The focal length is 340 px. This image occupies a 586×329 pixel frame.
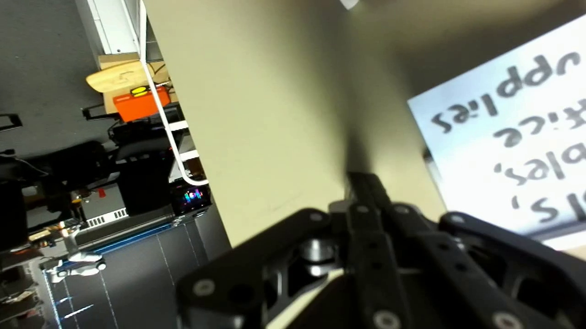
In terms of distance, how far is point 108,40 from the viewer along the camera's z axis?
96.7 cm

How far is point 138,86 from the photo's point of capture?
1.122m

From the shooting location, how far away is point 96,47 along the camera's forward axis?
0.999m

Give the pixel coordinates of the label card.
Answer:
[513,146]

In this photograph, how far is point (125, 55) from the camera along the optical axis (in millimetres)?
986

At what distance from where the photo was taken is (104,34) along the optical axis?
3.151 feet

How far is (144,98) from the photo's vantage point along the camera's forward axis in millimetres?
1162

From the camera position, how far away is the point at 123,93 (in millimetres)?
1140

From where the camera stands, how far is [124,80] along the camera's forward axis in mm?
1063
